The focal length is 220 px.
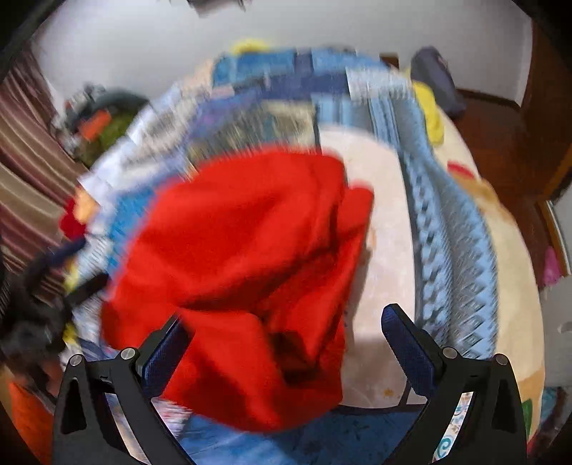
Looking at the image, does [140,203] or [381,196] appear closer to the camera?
[381,196]

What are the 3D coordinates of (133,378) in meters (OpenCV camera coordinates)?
(-0.050, 0.045, 0.047)

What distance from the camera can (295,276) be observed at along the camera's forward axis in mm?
158

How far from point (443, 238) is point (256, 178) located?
0.589ft

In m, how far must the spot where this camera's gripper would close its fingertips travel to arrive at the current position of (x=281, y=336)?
0.036

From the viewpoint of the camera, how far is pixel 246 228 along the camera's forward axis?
6.79 inches

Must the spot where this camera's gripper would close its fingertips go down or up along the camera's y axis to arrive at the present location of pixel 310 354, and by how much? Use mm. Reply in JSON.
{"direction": "down", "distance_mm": 40}

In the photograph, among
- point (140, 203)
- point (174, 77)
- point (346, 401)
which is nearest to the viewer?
point (346, 401)

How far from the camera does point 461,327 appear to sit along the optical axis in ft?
0.412

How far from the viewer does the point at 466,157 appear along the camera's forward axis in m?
0.283

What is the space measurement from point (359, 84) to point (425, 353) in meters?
0.442

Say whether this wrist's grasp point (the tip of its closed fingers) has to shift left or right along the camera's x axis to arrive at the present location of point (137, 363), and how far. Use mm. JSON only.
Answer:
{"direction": "left", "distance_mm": 56}

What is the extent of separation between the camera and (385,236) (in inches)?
7.21

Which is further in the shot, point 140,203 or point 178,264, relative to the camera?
point 140,203

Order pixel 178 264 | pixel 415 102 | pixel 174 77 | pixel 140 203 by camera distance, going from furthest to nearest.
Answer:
1. pixel 174 77
2. pixel 140 203
3. pixel 415 102
4. pixel 178 264

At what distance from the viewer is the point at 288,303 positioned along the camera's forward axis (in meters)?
0.157

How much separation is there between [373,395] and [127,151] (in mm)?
867

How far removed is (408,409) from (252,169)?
261 mm

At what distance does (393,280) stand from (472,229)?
9.5cm

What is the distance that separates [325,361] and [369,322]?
0.050 metres

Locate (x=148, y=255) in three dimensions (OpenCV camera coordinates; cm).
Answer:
(-13.5, 1.4, 18.1)

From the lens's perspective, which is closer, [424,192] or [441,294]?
[441,294]

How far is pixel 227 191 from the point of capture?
18.9cm

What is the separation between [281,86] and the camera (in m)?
0.380

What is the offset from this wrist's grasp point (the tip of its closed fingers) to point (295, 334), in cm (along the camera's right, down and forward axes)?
(0.4, 2.9, 1.5)

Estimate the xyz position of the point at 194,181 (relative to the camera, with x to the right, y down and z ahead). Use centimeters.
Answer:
(-10.3, -6.5, 21.8)

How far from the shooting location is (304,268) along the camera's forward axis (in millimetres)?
158
